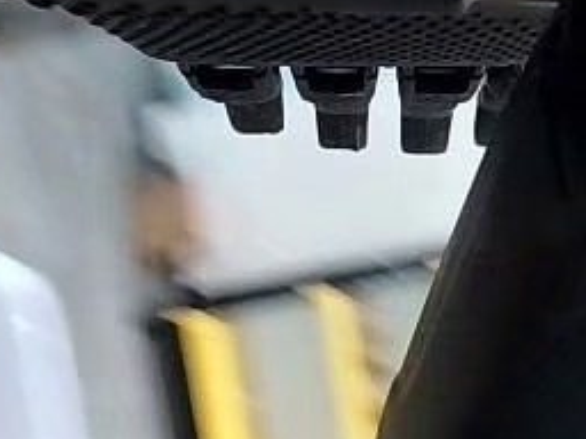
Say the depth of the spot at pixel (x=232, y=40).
83 mm
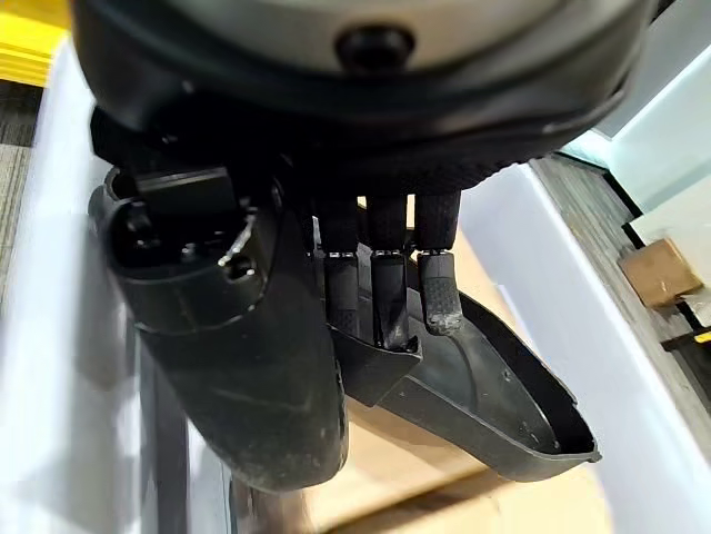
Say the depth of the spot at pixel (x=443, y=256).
135 mm
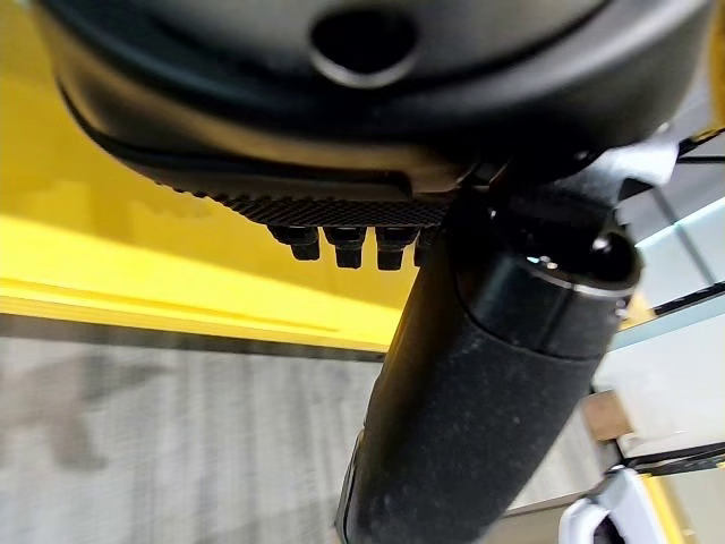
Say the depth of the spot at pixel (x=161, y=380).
573 mm
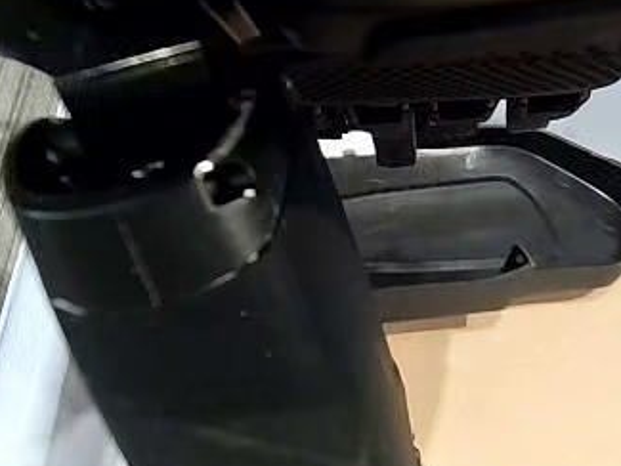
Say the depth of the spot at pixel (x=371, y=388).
77 mm
